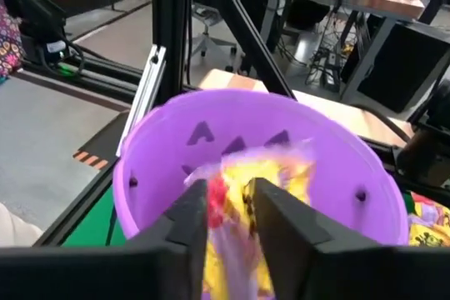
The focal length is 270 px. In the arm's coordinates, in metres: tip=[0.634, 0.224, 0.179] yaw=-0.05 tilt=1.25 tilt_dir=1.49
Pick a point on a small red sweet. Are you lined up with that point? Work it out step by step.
Small red sweet: pixel (217, 187)
Spot straight below the gripper: (225, 203)
Offset right in the picture ≈ -0.003 m
Offset up in the picture ≈ 0.009 m
Picture right, in the arm's axes = (cos(yaw), sin(yaw)) = (cos(-0.05), sin(-0.05)) = (0.999, -0.050)
Picture up, in the arm's axes = (-sin(yaw), cos(yaw)) = (0.050, 0.999)
Move = offset right · picture right + offset up · picture up = -0.003 · (0.999, -0.050) + 0.009 · (0.050, 0.999) = (-0.003, 0.009) m
Target = tip + move = (0.634, 0.224) + (-0.003, 0.009) = (0.631, 0.233) m
Length of the move = √((-0.003)² + 0.009²) = 0.009 m
Lined up (within 0.02 m)? 0.009 < 0.02, so yes
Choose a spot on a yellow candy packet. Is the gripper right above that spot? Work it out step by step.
Yellow candy packet: pixel (230, 252)
Spot straight below the gripper: (225, 203)
Offset right in the picture ≈ 0.003 m
Offset up in the picture ≈ -0.013 m
Picture right, in the arm's axes = (cos(yaw), sin(yaw)) = (cos(-0.05), sin(-0.05)) = (0.999, -0.050)
Picture up, in the arm's axes = (-sin(yaw), cos(yaw)) = (0.050, 0.999)
Move = offset right · picture right + offset up · picture up = 0.003 · (0.999, -0.050) + (-0.013) · (0.050, 0.999) = (0.002, -0.013) m
Target = tip + move = (0.634, 0.224) + (0.002, -0.013) = (0.636, 0.211) m
Length of the move = √(0.002² + (-0.013)²) = 0.013 m
Lined up (within 0.02 m)? 0.013 < 0.02, so yes
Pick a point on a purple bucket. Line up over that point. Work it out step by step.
Purple bucket: pixel (209, 123)
Spot straight below the gripper: (225, 203)
Offset right in the picture ≈ 0.000 m
Offset up in the picture ≈ 0.130 m
Picture right, in the arm's axes = (cos(yaw), sin(yaw)) = (cos(-0.05), sin(-0.05)) = (0.999, -0.050)
Picture up, in the arm's axes = (-sin(yaw), cos(yaw)) = (0.050, 0.999)
Move = offset right · picture right + offset up · picture up = 0.000 · (0.999, -0.050) + 0.130 · (0.050, 0.999) = (0.007, 0.130) m
Target = tip + move = (0.634, 0.224) + (0.007, 0.130) = (0.641, 0.354) m
Length of the move = √(0.007² + 0.130²) = 0.130 m
Already lined up (within 0.02 m)? 0.130 ≥ 0.02, so no
